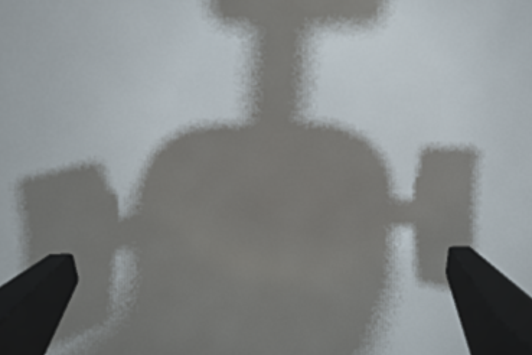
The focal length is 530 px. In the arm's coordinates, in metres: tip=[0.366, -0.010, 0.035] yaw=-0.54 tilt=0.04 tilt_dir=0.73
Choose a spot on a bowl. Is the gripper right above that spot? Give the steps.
Bowl: pixel (299, 137)
Spot straight below the gripper: (271, 184)
Gap right in the picture ≈ 0.009 m
Gap up in the picture ≈ 0.015 m
Picture right, in the arm's axes = (cos(yaw), sin(yaw)) = (cos(-0.54), sin(-0.54)) = (0.858, -0.514)
Picture up, in the arm's axes = (-sin(yaw), cos(yaw)) = (0.514, 0.858)
Move = gap right · picture right + gap up · picture up = 0.009 · (0.858, -0.514) + 0.015 · (0.514, 0.858) = (0.015, 0.008) m
Goal = tip + move = (0.366, -0.010) + (0.015, 0.008) = (0.381, -0.002) m
Distance to move = √(0.015² + 0.008²) = 0.017 m
Lined up (within 0.02 m)? 0.017 < 0.02, so yes
